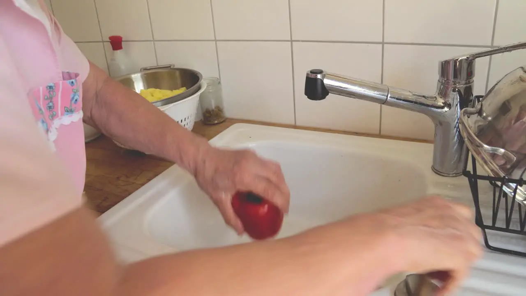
Which one is less deep in the scene, the white plastic bottle seen at [118, 58] or the white plastic colander seen at [182, 110]?
=> the white plastic colander
Give an estimate of the overall length of the white plastic colander seen at [182, 110]. [m]
=> about 0.25 m
how long the glass jar seen at [212, 102] in real life
[m]
=> about 0.13 m
I'm wondering whether the white plastic bottle seen at [118, 58] is less wide than 0.03 m. Answer yes or no.
=> no
How far is the stainless steel pot seen at [163, 82] to the white plastic bottle seen at [118, 58]? [m]
=> about 0.16 m
What gripper opening do I need for the glass jar seen at [212, 102]? [m]
=> about 0.06 m
